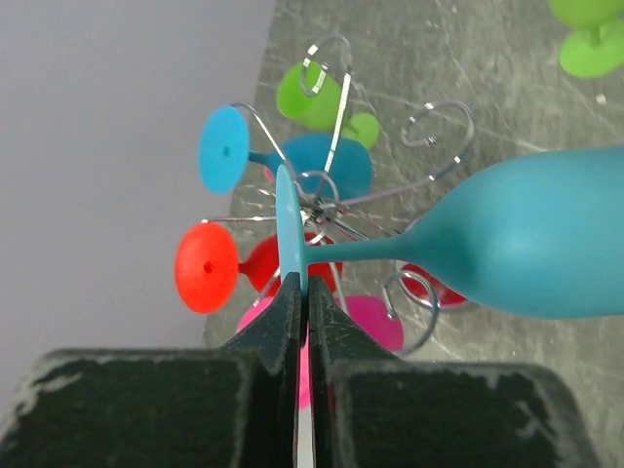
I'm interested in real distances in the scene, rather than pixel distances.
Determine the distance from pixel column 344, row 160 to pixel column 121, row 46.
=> roughly 47.3 cm
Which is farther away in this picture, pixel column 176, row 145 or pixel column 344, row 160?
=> pixel column 176, row 145
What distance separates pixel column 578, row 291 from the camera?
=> roughly 15.0 cm
